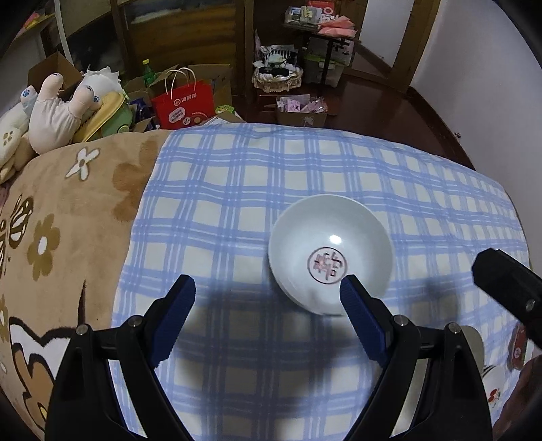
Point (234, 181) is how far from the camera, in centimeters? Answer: 25.0 centimeters, roughly.
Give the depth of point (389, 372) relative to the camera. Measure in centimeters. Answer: Close to 4.3 centimeters.
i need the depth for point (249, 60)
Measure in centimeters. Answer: Point (249, 60) sits about 87.7 centimeters away.
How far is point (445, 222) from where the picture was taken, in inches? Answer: About 9.1 inches from the camera.
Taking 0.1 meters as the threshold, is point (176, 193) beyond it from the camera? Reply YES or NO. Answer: YES
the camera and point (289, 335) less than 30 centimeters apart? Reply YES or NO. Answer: YES
